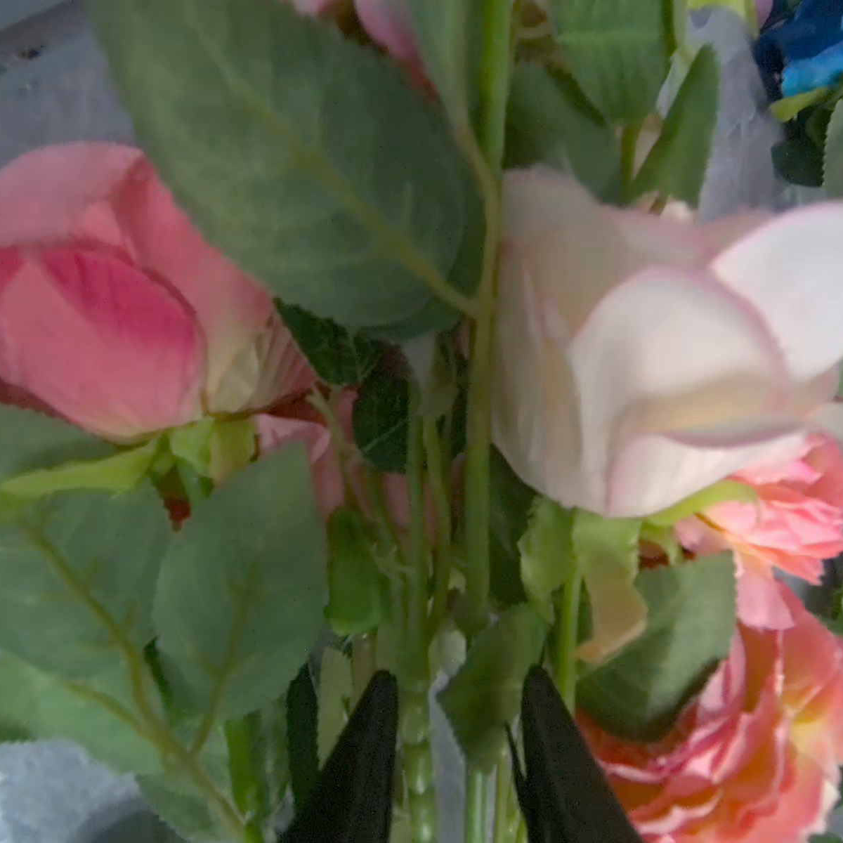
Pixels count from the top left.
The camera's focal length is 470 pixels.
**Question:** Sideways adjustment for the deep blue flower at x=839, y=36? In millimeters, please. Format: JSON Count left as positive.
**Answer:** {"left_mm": -167}

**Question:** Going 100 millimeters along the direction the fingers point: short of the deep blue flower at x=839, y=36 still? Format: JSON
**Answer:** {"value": true}

